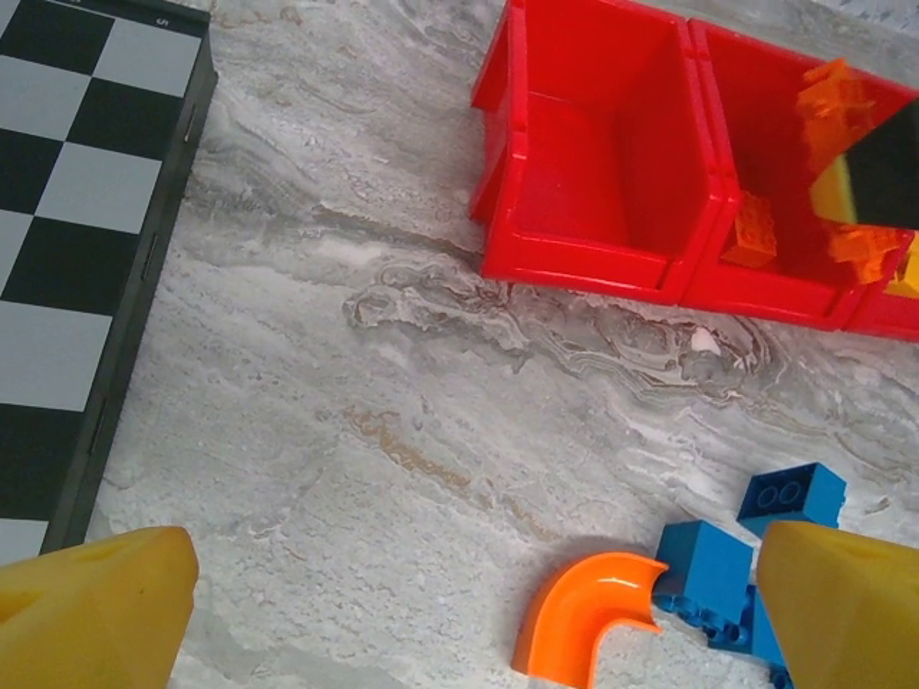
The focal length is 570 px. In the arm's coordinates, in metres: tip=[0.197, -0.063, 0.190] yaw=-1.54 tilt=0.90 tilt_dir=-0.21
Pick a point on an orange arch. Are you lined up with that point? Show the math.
Orange arch: at (600, 592)
Going straight down, the gripper lands at: (357, 580)
Gap right in the picture ≈ 0.116 m
Gap up in the picture ≈ -0.006 m
Picture right, in the arm's axes = (cos(yaw), sin(yaw)) = (cos(-1.54), sin(-1.54)) = (0.031, -1.000)
Picture up, in the arm's axes = (-sin(yaw), cos(yaw)) = (1.000, 0.031)
Move = gap right × picture right + gap up × picture up = 0.116 × (0.031, -1.000) + (-0.006) × (1.000, 0.031) = (-0.002, -0.116) m
Goal = tip + move = (0.197, -0.063) + (-0.002, -0.116) = (0.195, -0.179) m
Length of the move = √((-0.002)² + (-0.116)²) = 0.116 m
Lined up (within 0.02 m)? 0.116 ≥ 0.02, so no
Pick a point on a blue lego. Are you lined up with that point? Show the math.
Blue lego: at (801, 494)
Going straight down, the gripper lands at: (357, 580)
Gap right in the picture ≈ 0.218 m
Gap up in the picture ≈ 0.040 m
Picture right, in the arm's axes = (cos(yaw), sin(yaw)) = (cos(-1.54), sin(-1.54)) = (0.031, -1.000)
Picture up, in the arm's axes = (-sin(yaw), cos(yaw)) = (1.000, 0.031)
Move = gap right × picture right + gap up × picture up = 0.218 × (0.031, -1.000) + 0.040 × (1.000, 0.031) = (0.047, -0.217) m
Goal = tip + move = (0.197, -0.063) + (0.047, -0.217) = (0.244, -0.280) m
Length of the move = √(0.047² + (-0.217)²) = 0.222 m
Lined up (within 0.02 m)? 0.222 ≥ 0.02, so no
